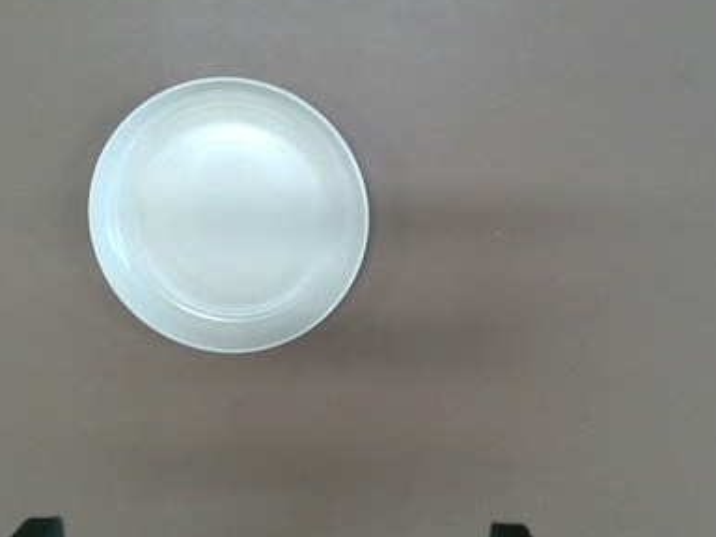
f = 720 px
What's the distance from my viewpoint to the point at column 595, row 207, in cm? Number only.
53.7
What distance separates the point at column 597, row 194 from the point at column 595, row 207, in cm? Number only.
1.0
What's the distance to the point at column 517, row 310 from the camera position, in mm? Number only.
555
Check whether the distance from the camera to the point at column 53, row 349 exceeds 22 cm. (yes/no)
yes
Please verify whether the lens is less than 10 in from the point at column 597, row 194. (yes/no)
no
